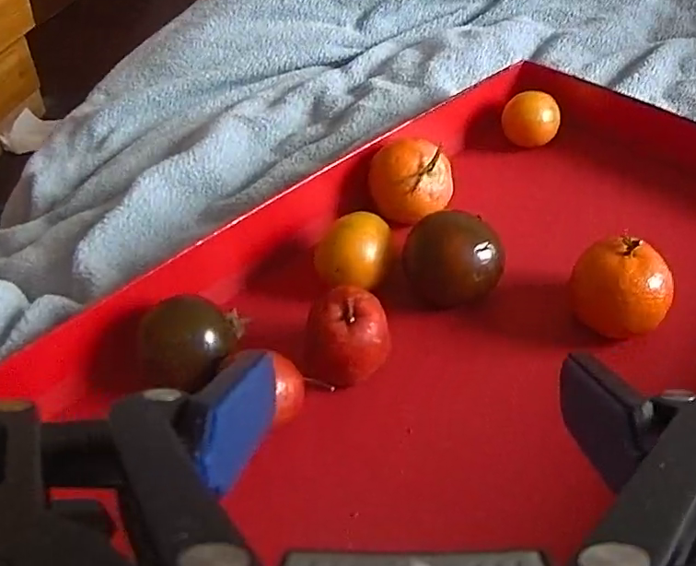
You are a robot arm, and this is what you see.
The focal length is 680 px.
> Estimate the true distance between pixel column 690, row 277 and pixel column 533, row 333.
78 millimetres
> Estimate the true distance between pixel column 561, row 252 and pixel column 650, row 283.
62 millimetres
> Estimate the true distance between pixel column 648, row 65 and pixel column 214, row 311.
332 millimetres
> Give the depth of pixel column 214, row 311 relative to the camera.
245 millimetres
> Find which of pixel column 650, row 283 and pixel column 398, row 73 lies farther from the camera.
Pixel column 398, row 73
